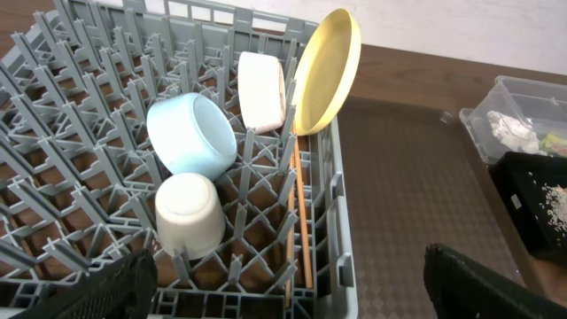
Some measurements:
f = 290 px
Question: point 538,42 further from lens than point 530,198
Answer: Yep

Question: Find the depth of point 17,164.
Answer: About 33.8 centimetres

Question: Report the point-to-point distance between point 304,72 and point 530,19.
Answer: About 60.4 centimetres

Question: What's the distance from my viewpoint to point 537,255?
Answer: About 43.8 centimetres

